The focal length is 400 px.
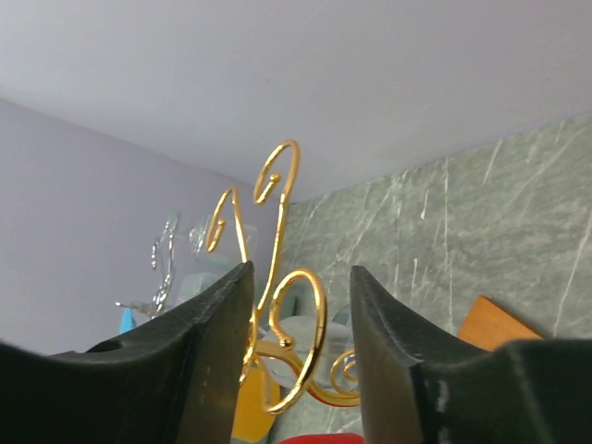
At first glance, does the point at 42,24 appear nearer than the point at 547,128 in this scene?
No

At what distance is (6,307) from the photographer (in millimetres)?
799

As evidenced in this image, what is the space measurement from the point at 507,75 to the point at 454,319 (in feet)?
0.961

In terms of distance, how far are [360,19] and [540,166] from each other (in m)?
0.268

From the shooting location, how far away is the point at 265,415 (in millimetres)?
468

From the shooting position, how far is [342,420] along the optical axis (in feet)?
2.062

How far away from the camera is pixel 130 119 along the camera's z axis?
0.794 metres

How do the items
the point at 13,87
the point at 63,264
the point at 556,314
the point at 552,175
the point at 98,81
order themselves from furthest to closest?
the point at 63,264, the point at 13,87, the point at 98,81, the point at 552,175, the point at 556,314

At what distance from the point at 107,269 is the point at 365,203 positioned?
572 mm

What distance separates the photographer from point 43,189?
84.7cm

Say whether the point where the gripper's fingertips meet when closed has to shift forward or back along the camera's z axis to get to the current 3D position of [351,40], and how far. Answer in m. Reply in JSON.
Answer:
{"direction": "forward", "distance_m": 0.276}

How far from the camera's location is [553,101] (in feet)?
1.394

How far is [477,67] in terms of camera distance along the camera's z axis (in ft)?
1.354

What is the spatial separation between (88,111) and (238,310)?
829mm

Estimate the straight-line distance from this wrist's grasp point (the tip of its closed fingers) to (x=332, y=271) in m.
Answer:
0.647

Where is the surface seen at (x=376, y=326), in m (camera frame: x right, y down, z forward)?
(0.018, 0.023, 0.087)

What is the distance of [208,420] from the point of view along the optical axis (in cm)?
8.3

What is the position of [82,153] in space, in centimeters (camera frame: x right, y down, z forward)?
(-46.0, -14.9, 88.7)

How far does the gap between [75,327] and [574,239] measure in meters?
0.891

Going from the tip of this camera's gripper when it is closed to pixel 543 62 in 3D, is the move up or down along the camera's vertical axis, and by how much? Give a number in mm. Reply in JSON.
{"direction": "up", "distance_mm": 175}

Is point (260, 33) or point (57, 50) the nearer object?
point (260, 33)

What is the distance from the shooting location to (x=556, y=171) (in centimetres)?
43.3

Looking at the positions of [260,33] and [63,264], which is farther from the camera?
[63,264]

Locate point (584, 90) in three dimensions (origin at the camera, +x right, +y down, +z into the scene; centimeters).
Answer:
(29.9, -13.7, 39.7)

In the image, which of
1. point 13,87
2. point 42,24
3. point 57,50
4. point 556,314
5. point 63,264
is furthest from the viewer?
point 63,264

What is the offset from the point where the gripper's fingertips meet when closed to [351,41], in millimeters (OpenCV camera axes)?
(58, -213, 278)

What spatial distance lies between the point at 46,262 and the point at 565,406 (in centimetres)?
96.7
